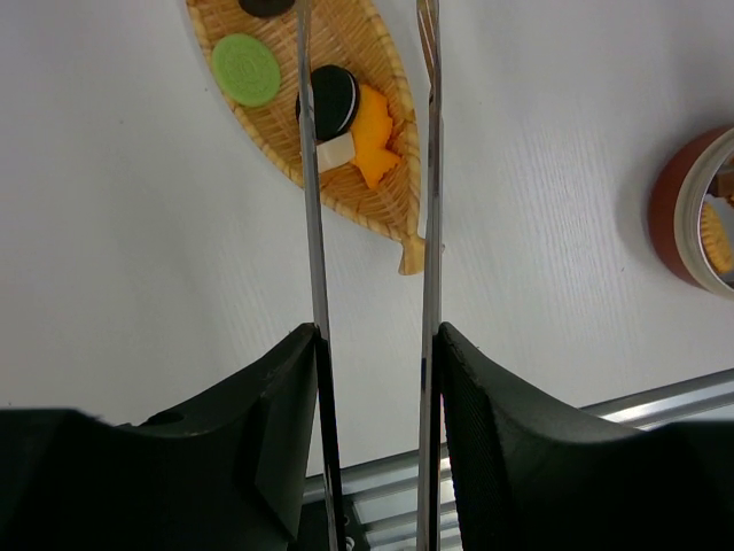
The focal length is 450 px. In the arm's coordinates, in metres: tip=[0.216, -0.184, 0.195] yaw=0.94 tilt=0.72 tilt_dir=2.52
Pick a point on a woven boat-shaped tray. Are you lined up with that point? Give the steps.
Woven boat-shaped tray: at (350, 37)
Spot straight below the gripper: (380, 265)
Error right in the picture ≈ -0.018 m
Error up in the picture ≈ 0.150 m
Picture right, in the arm's axes = (cos(yaw), sin(yaw)) = (cos(0.94), sin(0.94)) = (0.590, 0.808)
Picture up, in the arm's axes = (-sin(yaw), cos(yaw)) = (-0.808, 0.590)
Move = error right * picture right + error up * picture up = -0.018 * (0.590, 0.808) + 0.150 * (-0.808, 0.590) = (-0.132, 0.074) m
New position = tip + move = (0.216, -0.184) + (-0.132, 0.074) = (0.084, -0.110) m
Length of the move = sqrt((-0.132)^2 + 0.074^2) = 0.151 m
Lined up (within 0.02 m)? 0.151 >= 0.02, so no
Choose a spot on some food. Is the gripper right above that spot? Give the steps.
Food: at (715, 240)
Spot straight below the gripper: (380, 265)
Error right in the picture ≈ 0.211 m
Error up in the picture ≈ 0.022 m
Picture right, in the arm's axes = (cos(yaw), sin(yaw)) = (cos(0.94), sin(0.94)) = (0.590, 0.808)
Picture up, in the arm's axes = (-sin(yaw), cos(yaw)) = (-0.808, 0.590)
Move = error right * picture right + error up * picture up = 0.211 * (0.590, 0.808) + 0.022 * (-0.808, 0.590) = (0.107, 0.183) m
New position = tip + move = (0.216, -0.184) + (0.107, 0.183) = (0.323, -0.001) m
Length of the move = sqrt(0.107^2 + 0.183^2) = 0.212 m
Lined up (within 0.02 m)? 0.212 >= 0.02, so no
